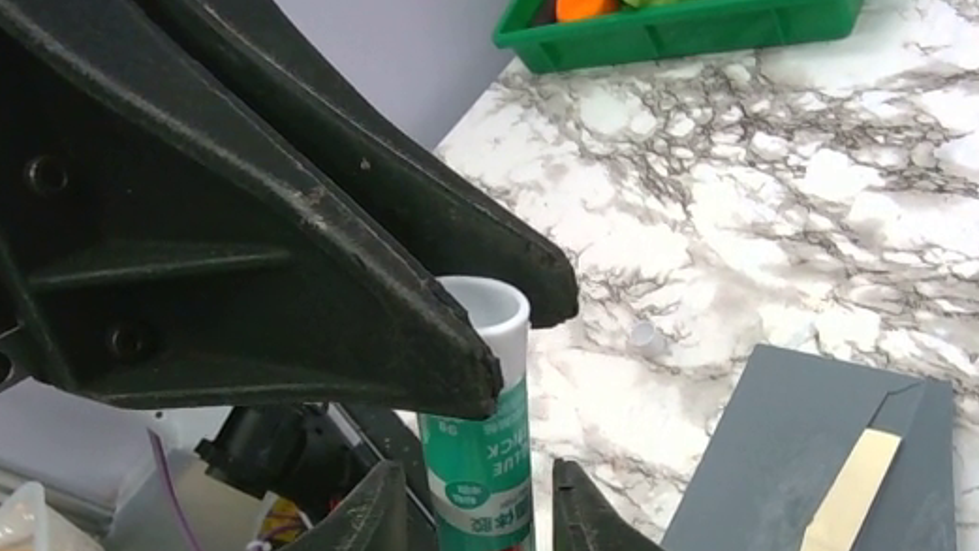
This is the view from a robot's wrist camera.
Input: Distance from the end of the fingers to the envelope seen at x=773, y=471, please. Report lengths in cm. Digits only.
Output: 35.4
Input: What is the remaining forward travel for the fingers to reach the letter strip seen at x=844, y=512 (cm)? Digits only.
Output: 13.1
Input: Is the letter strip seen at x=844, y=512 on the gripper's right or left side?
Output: right
